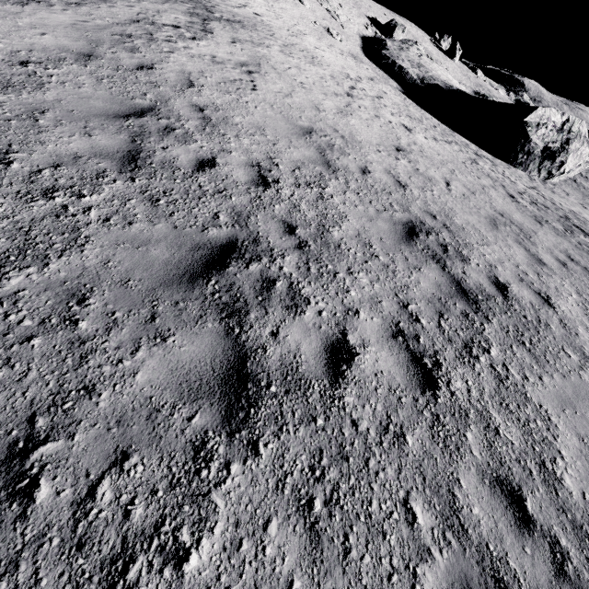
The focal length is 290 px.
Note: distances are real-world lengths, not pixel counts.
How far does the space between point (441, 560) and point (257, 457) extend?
156 centimetres

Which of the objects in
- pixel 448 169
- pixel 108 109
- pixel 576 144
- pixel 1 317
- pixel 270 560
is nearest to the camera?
pixel 270 560

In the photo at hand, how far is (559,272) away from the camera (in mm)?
7188

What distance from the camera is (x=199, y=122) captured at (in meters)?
6.13

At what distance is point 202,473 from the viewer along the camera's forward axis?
215 cm

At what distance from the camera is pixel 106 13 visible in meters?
8.18

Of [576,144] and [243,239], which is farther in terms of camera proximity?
[576,144]

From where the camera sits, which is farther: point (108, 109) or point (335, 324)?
point (108, 109)

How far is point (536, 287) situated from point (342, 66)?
19527mm

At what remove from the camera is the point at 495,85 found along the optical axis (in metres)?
75.8

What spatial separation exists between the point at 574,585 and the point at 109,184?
6450 mm

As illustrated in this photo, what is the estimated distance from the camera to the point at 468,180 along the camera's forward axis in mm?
11141

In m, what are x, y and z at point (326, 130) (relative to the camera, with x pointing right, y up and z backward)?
(0.92, 4.75, -8.52)

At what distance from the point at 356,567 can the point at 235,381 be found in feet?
5.26

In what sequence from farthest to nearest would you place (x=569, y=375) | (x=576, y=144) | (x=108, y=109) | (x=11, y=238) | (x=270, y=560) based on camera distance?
(x=576, y=144) > (x=108, y=109) > (x=569, y=375) > (x=11, y=238) > (x=270, y=560)

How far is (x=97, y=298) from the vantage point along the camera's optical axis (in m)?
2.92

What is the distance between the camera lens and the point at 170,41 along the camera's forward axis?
845cm

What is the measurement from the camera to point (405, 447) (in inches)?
107

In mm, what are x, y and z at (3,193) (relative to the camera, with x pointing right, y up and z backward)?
(-3481, 1204, -3520)

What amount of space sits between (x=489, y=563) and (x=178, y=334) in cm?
319

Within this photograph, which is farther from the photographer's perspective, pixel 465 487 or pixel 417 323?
pixel 417 323

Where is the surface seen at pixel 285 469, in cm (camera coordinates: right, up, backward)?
(-7, -138, -232)

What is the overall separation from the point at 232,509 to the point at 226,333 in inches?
58.4
